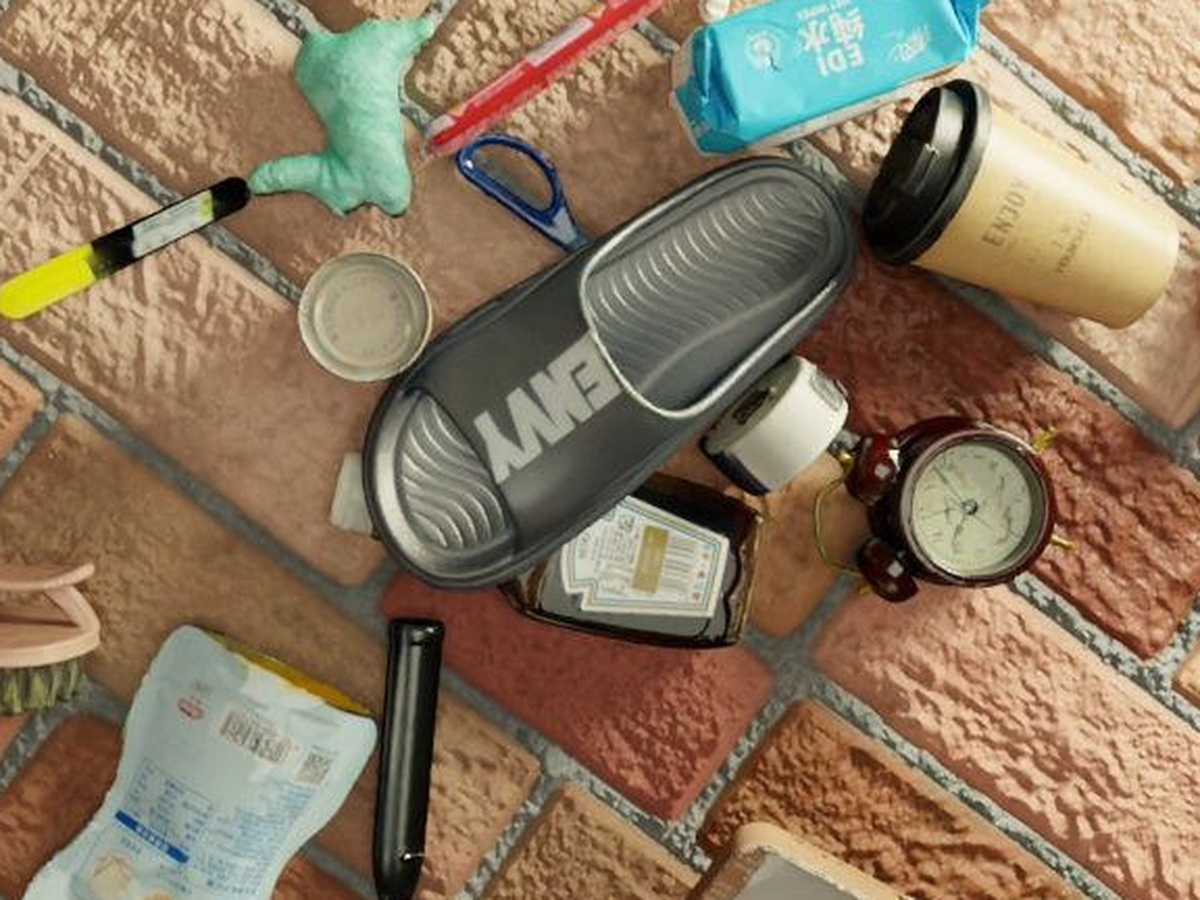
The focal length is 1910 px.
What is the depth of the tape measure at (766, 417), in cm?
88.3
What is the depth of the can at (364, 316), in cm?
82.0
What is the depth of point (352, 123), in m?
0.857
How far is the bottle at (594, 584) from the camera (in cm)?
87.8
